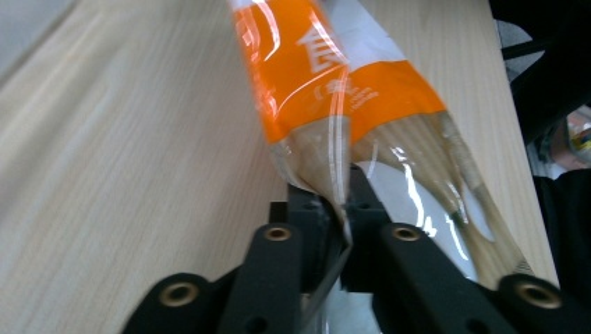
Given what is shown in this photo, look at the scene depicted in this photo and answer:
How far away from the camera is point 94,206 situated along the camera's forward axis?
0.111 meters

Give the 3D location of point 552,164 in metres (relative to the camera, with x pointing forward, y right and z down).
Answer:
(1.202, 1.030, -0.010)

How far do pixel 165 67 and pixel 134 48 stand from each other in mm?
19

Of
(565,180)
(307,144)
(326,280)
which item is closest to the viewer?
(326,280)

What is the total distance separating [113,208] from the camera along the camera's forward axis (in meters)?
0.113

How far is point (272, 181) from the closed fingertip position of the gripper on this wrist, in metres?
0.029

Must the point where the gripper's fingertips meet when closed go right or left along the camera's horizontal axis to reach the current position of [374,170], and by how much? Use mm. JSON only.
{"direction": "right", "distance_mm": 21}

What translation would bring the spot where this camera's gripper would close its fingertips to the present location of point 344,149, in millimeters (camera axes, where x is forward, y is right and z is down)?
(-19, 6, -13)

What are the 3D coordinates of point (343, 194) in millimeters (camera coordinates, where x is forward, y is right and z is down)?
(87, 14, 8)

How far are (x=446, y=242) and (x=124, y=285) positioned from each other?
112 mm

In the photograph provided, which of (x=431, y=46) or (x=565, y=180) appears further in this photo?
(x=565, y=180)

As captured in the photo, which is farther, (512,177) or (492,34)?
(492,34)

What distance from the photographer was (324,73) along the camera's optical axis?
0.105 metres

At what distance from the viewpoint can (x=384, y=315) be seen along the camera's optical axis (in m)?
0.069

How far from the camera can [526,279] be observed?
0.059 meters

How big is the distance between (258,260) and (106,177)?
3.47 inches

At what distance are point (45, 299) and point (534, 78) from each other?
0.427 metres

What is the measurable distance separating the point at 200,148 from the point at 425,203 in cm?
9.5

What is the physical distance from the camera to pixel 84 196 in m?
0.112

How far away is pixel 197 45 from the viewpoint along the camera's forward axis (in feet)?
0.525

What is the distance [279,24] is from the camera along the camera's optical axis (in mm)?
108

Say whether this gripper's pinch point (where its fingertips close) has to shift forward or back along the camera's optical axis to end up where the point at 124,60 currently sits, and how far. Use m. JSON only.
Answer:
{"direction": "forward", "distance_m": 0.031}

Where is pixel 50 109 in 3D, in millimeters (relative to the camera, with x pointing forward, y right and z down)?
(125, -102, -24)

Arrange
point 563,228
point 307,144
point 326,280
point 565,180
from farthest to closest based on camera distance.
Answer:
point 565,180, point 563,228, point 307,144, point 326,280

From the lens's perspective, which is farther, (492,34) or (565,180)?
(565,180)

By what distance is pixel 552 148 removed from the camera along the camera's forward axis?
1204 mm
